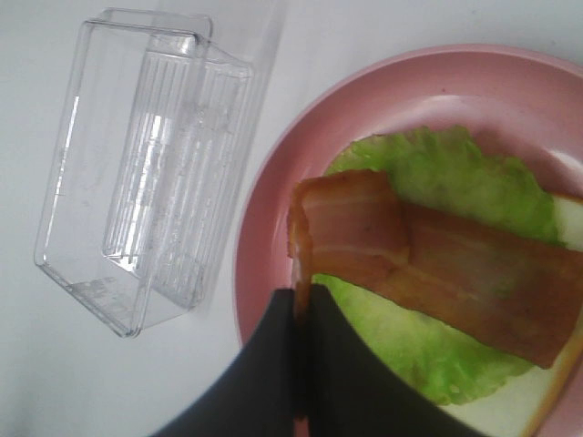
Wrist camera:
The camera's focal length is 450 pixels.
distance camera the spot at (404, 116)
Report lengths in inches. 8.8 in.
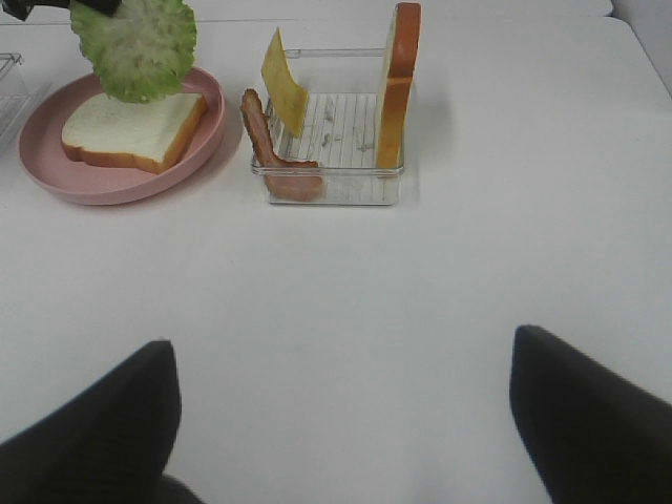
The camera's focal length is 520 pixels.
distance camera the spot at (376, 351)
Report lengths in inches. 15.1 in.
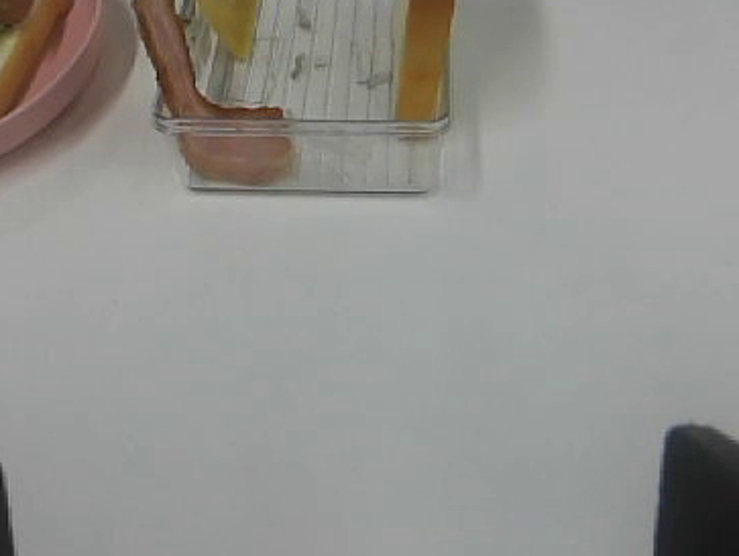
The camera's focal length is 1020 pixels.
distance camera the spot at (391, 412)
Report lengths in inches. 15.9 in.
